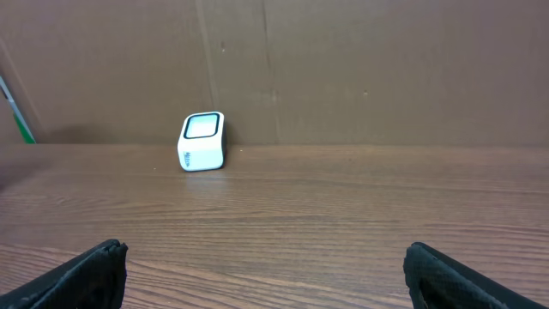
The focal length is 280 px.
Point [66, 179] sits 0.602 m from the camera.
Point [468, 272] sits 0.070 m from the camera.
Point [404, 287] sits 0.284 m from the camera.
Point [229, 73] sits 0.617 m from the camera.
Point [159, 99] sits 0.696 m from the camera.
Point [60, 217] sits 0.467 m from the camera.
